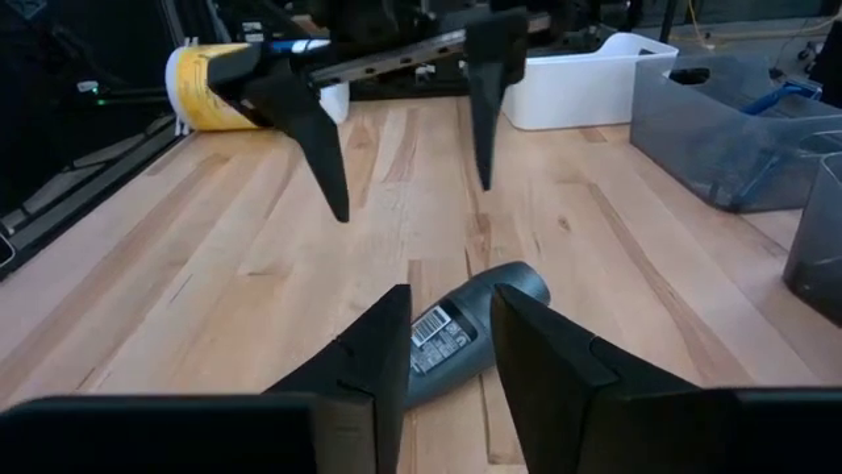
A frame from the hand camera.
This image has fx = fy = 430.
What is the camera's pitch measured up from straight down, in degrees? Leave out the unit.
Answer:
56
